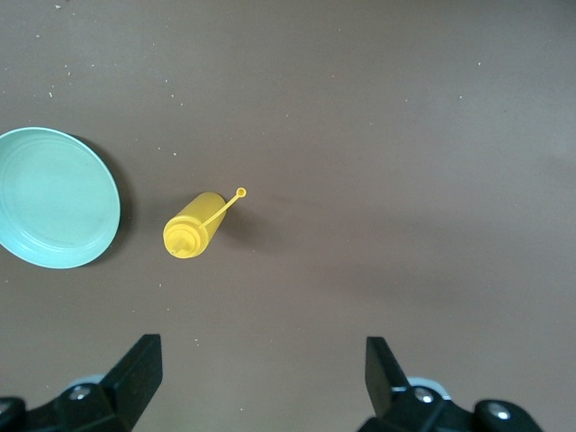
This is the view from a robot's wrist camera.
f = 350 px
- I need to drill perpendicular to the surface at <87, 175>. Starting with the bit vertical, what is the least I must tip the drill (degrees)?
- 4 degrees
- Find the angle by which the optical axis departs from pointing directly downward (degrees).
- 15 degrees
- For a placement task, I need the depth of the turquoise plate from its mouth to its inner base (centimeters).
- 2 cm
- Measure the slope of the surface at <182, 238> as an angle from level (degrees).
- 12 degrees
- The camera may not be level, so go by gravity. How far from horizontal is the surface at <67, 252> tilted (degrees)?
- 34 degrees
